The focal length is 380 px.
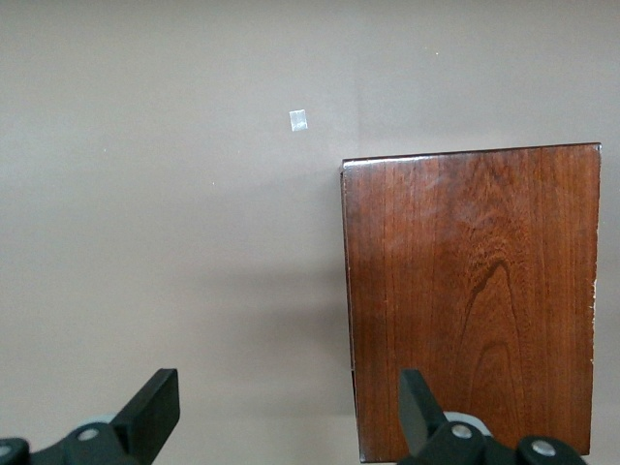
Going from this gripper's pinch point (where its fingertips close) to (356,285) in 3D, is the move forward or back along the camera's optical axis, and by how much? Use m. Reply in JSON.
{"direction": "forward", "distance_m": 0.233}

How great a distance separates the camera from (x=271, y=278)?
0.616m

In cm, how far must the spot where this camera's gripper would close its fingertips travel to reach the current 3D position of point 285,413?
54.3

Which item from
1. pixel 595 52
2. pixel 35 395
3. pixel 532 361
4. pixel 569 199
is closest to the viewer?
pixel 569 199

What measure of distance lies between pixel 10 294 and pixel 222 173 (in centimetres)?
42.9

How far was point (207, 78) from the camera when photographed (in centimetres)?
57.7

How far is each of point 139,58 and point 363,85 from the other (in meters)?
0.350

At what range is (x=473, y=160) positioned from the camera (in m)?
0.375

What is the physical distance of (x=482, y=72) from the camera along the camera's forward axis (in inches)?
22.01

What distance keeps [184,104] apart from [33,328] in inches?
18.48

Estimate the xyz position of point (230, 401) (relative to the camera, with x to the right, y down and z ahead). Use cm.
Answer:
(-14.4, 28.6, 64.9)

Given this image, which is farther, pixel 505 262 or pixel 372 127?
pixel 372 127

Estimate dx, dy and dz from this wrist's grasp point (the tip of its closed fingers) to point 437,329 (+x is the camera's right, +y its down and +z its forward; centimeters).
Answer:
(14.3, 3.7, 23.6)

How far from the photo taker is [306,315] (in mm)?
622

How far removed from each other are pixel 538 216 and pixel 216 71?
1.592ft

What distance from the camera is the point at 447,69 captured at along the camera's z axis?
22.07 inches

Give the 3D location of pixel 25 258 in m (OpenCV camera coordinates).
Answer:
(-0.486, 0.036, 0.629)

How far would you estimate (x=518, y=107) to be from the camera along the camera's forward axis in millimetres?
563

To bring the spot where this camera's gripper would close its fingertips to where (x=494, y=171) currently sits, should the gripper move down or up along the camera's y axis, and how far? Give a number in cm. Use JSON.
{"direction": "up", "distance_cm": 12.7}

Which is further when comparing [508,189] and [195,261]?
[195,261]

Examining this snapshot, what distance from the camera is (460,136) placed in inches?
22.55

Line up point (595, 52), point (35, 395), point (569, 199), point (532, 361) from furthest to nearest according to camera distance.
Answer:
1. point (35, 395)
2. point (595, 52)
3. point (532, 361)
4. point (569, 199)

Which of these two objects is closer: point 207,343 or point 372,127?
point 372,127

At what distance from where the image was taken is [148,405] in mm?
125

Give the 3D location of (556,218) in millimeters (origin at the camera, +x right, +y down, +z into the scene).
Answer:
(249, -19, 380)

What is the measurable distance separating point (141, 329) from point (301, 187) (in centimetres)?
36.6

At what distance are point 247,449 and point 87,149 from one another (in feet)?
1.894
